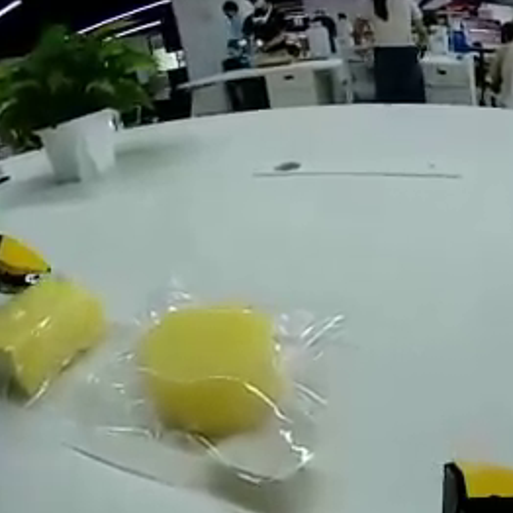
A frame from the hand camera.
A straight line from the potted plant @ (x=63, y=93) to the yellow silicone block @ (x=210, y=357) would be 26.8 inches long.
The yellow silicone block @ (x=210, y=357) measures 2.9 inches across.
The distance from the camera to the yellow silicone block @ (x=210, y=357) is 8.6 inches.
